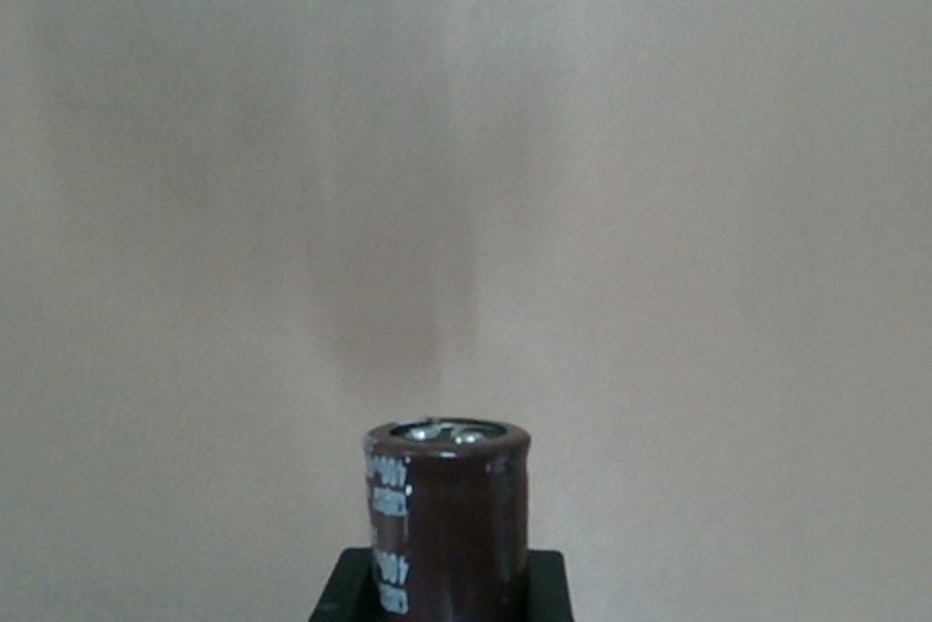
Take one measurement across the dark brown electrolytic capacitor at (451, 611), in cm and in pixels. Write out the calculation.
Physical size ≈ 2.5 cm
Opposite edges: (380, 611), (527, 611)
Apparent size = 527 − 380 = 147 px
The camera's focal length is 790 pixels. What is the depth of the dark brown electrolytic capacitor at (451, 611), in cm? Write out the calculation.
Distance from the camera = focal length × physical size ÷ apparent size = 790 × 2.5 ÷ 147 = 13.4 cm
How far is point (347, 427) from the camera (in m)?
0.237
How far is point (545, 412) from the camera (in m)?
0.241
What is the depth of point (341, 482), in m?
0.240
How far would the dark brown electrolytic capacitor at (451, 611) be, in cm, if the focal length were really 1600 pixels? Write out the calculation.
Distance from the camera = focal length × physical size ÷ apparent size = 1600 × 2.5 ÷ 147 = 27.2 cm
